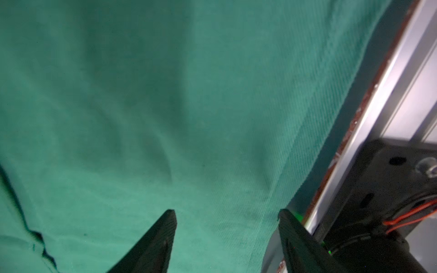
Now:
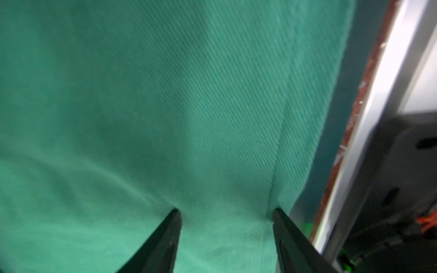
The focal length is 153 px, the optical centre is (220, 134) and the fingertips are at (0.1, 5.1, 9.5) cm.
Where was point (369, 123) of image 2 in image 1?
[359, 140]
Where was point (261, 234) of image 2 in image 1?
[262, 215]
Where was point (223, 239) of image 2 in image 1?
[229, 215]
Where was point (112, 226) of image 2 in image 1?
[141, 185]
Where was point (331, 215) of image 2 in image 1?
[319, 211]
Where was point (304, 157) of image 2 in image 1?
[312, 153]
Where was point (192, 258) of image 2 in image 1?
[199, 229]
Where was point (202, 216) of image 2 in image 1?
[220, 190]
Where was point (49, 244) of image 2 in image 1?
[76, 193]
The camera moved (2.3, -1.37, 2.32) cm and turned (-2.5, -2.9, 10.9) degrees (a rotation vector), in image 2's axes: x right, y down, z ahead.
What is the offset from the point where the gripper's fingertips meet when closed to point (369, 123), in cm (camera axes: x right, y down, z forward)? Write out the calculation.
In image 1: (359, 140)
Lens distortion: small
Without the rotation = (359, 140) rotated by (2.5, 2.9, -10.9) degrees = (372, 105)
Shift in y = 105 - 123 = -18 px
Pixels from centre = 105 - 134 = -29 px
Depth = (focal length × move down - pixels from centre × move ahead) / shift = (153 × (-1.37) - (-29) × 2.32) / (-18) = (-209.61 - (-67.28)) / (-18) = -142.33 / (-18) = 7.9 cm
Right of the camera = (x - centre x) × depth / focal length = (369 - 220) × 7.9 / 153 = 7.7 cm
Down from the camera = (y - centre y) × depth / focal length = (123 - 134) × 7.9 / 153 = -0.6 cm
Offset = (right, down, depth) - fingertips = (7.7, -0.6, 7.9) - (0.1, 5.1, 9.5) = (7.6, -5.7, -1.6) cm
Is that point where the fingertips would close? no
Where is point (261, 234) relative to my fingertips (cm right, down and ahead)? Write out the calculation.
In image 1: (262, 215)
Lens distortion: small
Without the rotation = (262, 215) rotated by (2.5, 2.9, -10.9) degrees = (283, 198)
Shift in y = 198 - 234 = -36 px
Pixels from centre = 198 - 134 = 64 px
Depth = (focal length × move down - pixels from centre × move ahead) / shift = (153 × (-1.37) - 64 × 2.32) / (-36) = (-209.61 - 148.48) / (-36) = -358.09 / (-36) = 9.9 cm
Right of the camera ≈ 2.7 cm
Down from the camera ≈ 6.1 cm
Offset = (right, down, depth) - fingertips = (2.7, 6.1, 9.9) - (0.1, 5.1, 9.5) = (2.6, 1.0, 0.4) cm
Is that point where the fingertips would close? maybe
